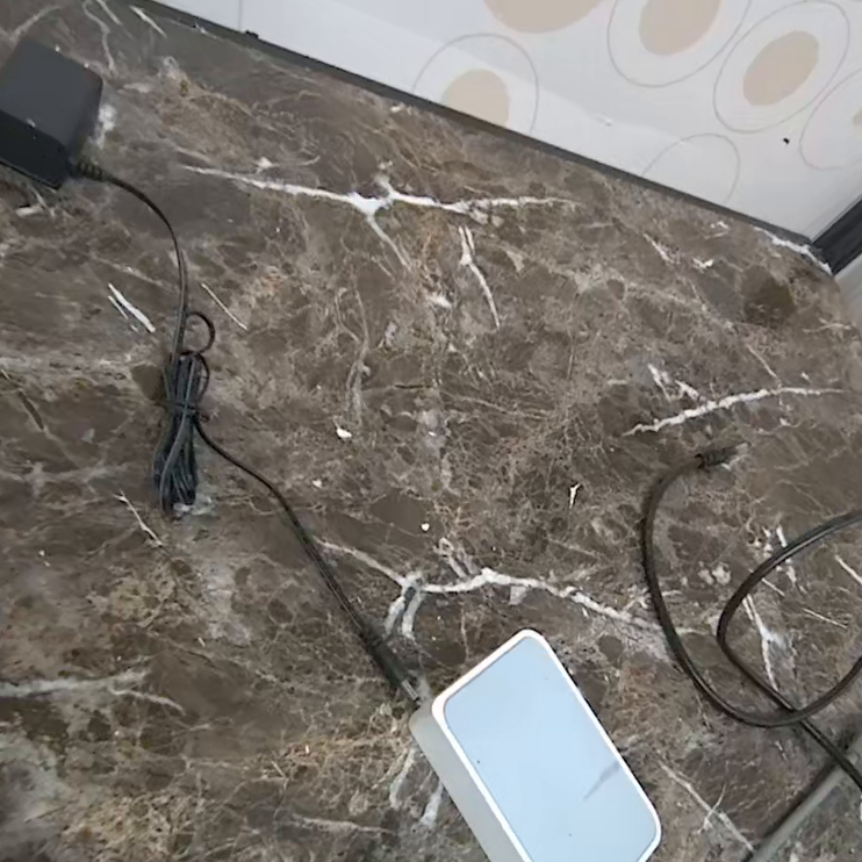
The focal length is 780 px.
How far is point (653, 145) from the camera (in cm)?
64.2
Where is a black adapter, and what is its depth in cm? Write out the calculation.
Position in the image: (40, 99)
Edge pixels: (12, 169), (64, 55)
Size in pixels = sqrt((64 - 12)^2 + (169 - 55)^2) = 125 px
True size: about 5.4 cm
Distance from the camera = focal length * true size / size in pixels = 780 * 5.4 / 125 = 33.7 cm
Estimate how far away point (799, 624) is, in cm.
48.8
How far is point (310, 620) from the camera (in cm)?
32.3
